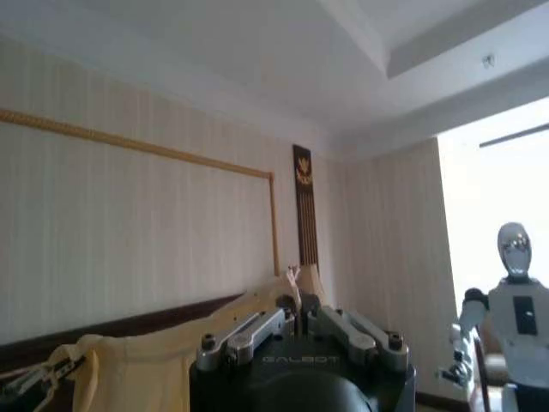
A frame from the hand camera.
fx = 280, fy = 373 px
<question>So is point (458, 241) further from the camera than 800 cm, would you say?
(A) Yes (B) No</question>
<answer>(B)</answer>
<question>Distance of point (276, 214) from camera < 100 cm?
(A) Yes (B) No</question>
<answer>(B)</answer>
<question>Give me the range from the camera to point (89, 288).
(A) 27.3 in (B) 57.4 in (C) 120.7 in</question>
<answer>(B)</answer>
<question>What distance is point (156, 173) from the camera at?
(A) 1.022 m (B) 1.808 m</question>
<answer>(B)</answer>
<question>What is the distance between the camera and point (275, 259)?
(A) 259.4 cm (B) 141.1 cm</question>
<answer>(A)</answer>
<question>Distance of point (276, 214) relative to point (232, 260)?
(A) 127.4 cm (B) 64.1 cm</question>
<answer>(B)</answer>
